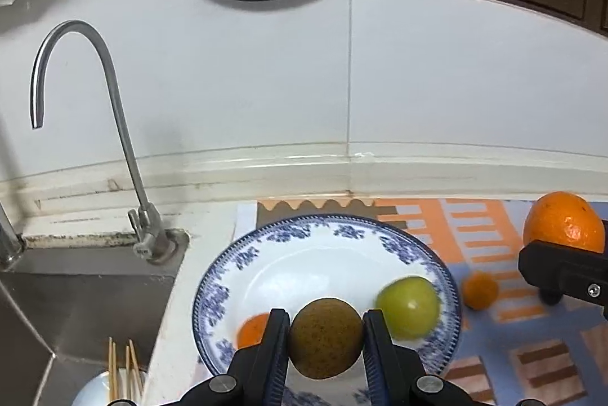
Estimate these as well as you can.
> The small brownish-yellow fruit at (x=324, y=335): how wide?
Approx. 2.4 centimeters.
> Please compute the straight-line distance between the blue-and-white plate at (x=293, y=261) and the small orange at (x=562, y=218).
Approx. 23.9 centimeters.
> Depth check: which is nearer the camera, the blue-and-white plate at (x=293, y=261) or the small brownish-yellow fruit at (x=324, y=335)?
The small brownish-yellow fruit.
